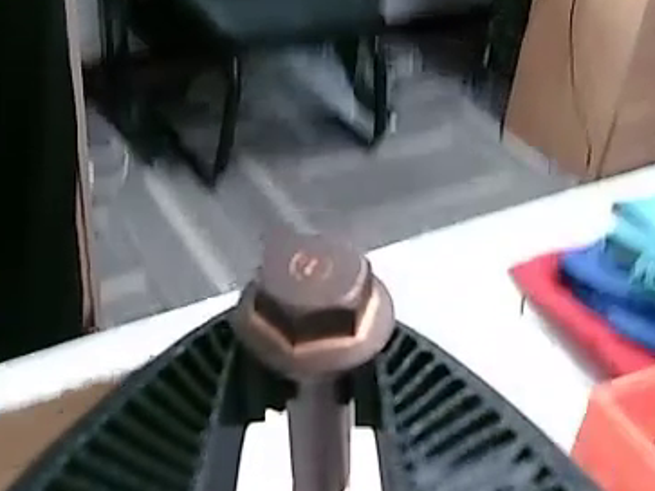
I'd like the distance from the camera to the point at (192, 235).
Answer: 1.6 m.
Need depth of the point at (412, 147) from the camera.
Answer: 1.9 m.
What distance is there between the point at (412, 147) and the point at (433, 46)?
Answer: 0.6 m.
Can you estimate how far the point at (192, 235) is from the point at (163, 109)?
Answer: 0.5 m.
